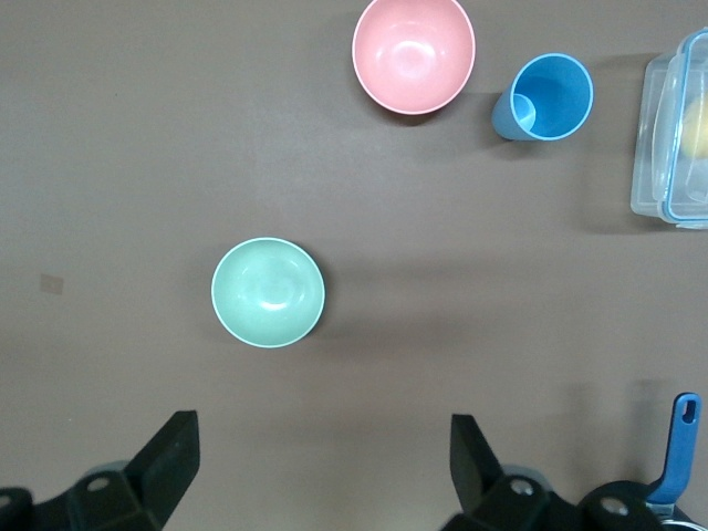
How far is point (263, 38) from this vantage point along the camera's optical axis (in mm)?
510

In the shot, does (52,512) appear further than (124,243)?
No

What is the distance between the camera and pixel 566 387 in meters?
0.587

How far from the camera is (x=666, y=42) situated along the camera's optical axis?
51.5 cm

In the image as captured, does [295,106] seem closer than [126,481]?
No

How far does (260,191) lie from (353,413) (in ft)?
1.061

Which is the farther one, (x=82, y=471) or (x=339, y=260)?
(x=82, y=471)

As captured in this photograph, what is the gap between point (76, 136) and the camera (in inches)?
20.77

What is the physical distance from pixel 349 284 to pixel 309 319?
2.82 inches

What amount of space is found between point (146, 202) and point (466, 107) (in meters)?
0.419

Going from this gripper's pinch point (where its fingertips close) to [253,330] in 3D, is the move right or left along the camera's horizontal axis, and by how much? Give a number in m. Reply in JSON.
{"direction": "left", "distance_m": 0.118}

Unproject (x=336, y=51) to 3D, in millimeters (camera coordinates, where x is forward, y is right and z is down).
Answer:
(514, -24, -260)

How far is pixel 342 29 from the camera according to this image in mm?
509

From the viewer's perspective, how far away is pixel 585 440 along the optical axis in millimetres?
601

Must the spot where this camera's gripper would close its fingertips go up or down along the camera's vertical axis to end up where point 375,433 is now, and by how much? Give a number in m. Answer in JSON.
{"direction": "down", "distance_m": 0.172}

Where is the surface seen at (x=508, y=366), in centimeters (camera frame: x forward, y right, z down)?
(58.1, 20.6, 13.6)

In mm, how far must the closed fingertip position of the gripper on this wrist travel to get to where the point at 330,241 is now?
401

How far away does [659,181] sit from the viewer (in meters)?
0.488

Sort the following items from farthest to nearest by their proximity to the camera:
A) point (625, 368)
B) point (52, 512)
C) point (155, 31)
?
1. point (625, 368)
2. point (155, 31)
3. point (52, 512)

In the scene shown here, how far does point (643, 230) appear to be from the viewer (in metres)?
0.552

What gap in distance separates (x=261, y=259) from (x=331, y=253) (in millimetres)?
89

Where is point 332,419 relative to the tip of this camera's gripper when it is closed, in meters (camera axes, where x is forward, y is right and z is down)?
(0.430, -0.023, 0.152)

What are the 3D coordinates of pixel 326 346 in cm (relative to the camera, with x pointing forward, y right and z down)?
(57.6, -4.0, 10.7)

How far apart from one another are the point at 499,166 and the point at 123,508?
53.1cm

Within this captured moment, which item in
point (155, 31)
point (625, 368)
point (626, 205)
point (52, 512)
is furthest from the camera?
point (625, 368)

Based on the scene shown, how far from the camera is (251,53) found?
0.513 meters

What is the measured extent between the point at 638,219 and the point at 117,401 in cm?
73.9
